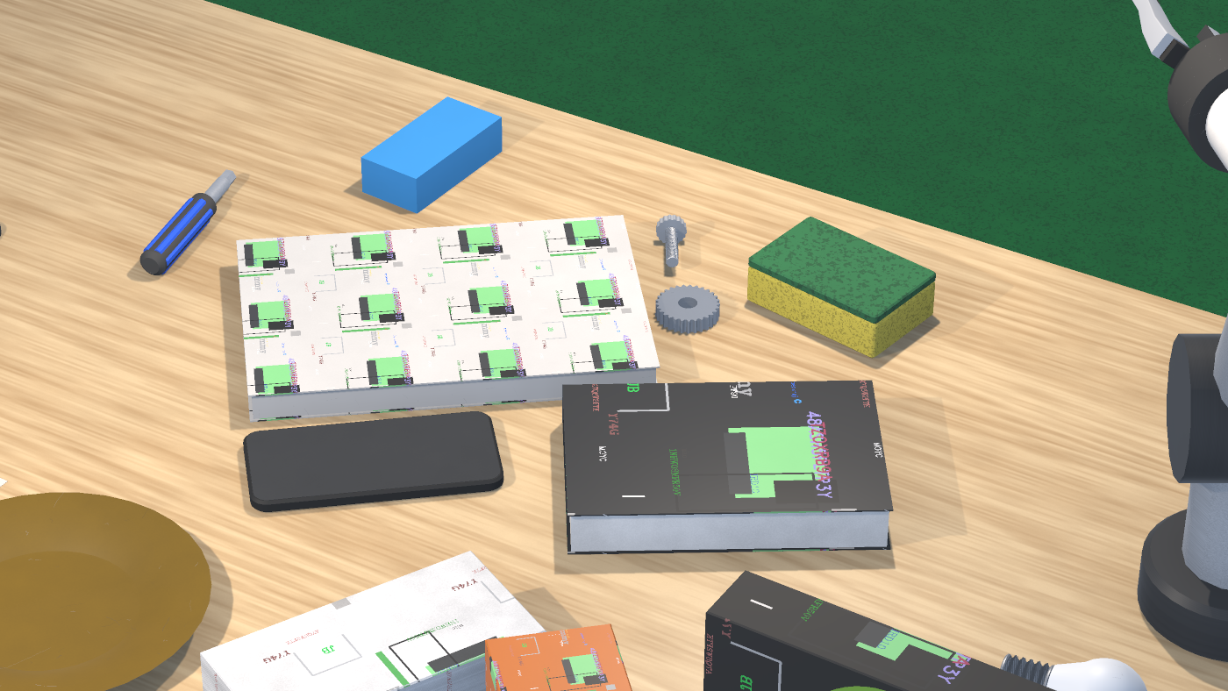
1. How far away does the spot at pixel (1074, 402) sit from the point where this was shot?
2.05 m
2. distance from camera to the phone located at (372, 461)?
1.98 m
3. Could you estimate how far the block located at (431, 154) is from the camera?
2.21 m
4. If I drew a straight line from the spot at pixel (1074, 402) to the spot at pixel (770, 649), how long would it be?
0.38 m
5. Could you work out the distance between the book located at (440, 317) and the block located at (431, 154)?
0.17 m
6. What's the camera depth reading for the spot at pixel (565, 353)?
2.05 m
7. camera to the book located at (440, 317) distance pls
2.08 m
